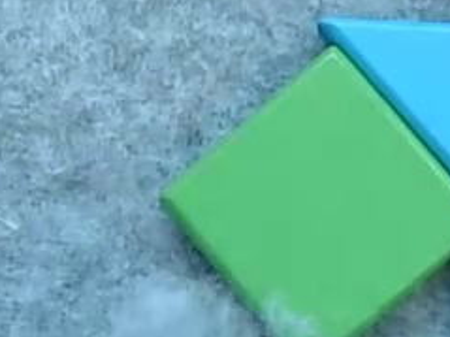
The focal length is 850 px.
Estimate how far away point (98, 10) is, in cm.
13.5
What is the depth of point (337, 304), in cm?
12.0
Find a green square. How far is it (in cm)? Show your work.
Location: (322, 208)
Opposite edges: (246, 121), (399, 298)
Apparent size = √((399 − 246)² + (298 − 121)²) = 234 px
True size ≈ 3.3 cm
Distance = focal length × true size ÷ apparent size = 850 × 3.3 ÷ 234 = 12.0 cm
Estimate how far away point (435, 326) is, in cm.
12.8
